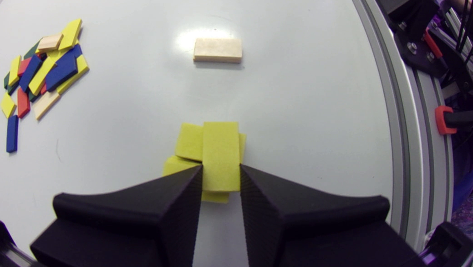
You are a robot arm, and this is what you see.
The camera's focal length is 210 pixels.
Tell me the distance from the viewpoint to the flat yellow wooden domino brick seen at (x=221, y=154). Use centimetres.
13.6 cm
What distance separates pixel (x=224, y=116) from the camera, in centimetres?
15.6 cm
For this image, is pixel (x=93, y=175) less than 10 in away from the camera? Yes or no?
yes
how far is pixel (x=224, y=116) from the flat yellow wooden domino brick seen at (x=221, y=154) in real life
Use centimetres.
3.3 cm
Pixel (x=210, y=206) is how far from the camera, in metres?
0.139 m
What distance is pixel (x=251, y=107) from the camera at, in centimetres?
15.9 cm
